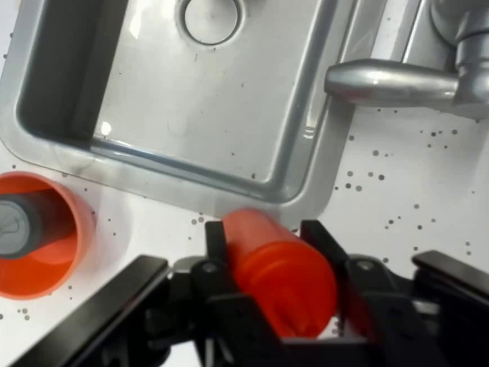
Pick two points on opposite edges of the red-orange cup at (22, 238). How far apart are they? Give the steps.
Physical span: about 5.7 cm
Edges: (19, 172), (26, 299)
Apparent span = sqrt((26 - 19)^2 + (299 - 172)^2) = 127 px
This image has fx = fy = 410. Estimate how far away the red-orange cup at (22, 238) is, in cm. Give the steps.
Depth = focal length * physical span / apparent span = 410 * 5.7 / 127 = 18.4 cm
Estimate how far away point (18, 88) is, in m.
0.221
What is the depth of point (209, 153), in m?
0.281
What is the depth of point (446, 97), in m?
0.170
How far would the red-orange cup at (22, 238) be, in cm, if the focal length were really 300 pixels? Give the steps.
Depth = focal length * physical span / apparent span = 300 * 5.7 / 127 = 13.5 cm
